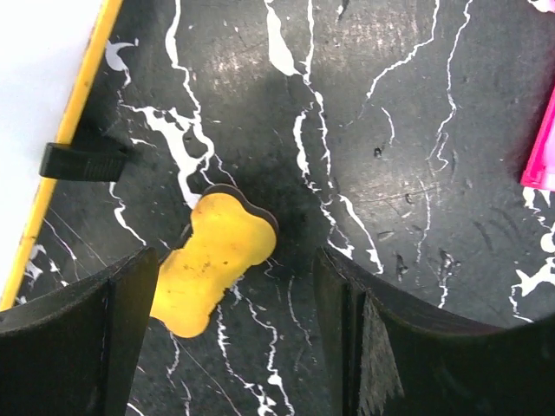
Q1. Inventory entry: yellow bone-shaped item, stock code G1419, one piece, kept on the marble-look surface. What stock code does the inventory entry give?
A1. Stock code G1419

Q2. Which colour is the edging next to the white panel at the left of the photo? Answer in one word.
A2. Yellow

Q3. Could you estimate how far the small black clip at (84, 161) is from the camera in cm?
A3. 13.7 cm

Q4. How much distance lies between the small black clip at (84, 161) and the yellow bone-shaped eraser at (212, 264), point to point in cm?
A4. 6.4 cm

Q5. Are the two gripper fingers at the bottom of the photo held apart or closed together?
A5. The two gripper fingers are held apart.

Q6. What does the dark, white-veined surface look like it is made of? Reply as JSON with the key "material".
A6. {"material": "marble or a marble-look material"}

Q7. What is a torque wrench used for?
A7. It is used to tighten a bolt or nut to a set torque.

